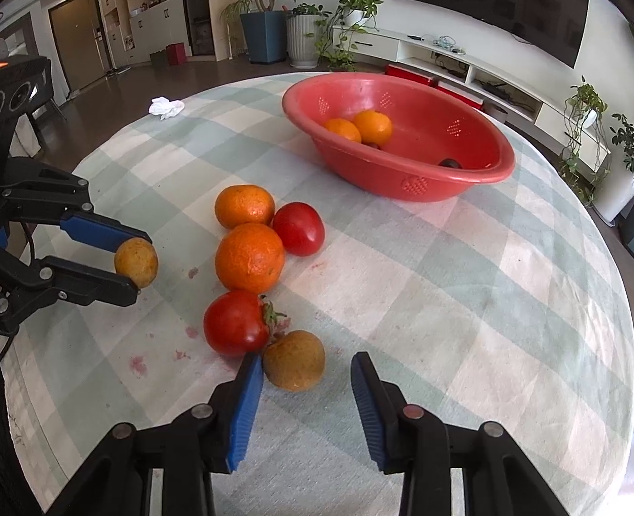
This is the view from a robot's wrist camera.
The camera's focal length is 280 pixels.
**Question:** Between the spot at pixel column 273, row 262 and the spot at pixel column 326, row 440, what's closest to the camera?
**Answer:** spot at pixel column 326, row 440

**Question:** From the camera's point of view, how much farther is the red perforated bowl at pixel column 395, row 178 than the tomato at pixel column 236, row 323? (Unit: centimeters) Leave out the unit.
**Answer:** 5.4

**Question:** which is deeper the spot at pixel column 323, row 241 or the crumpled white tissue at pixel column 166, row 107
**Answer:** crumpled white tissue at pixel column 166, row 107

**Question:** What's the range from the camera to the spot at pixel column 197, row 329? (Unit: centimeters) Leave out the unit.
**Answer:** 14.0

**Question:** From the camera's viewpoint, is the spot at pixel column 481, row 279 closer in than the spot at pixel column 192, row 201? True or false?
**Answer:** true

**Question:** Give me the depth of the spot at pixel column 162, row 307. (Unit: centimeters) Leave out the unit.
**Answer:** 14.6

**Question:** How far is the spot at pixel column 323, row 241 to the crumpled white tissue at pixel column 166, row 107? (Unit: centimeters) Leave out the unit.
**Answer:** 30.5

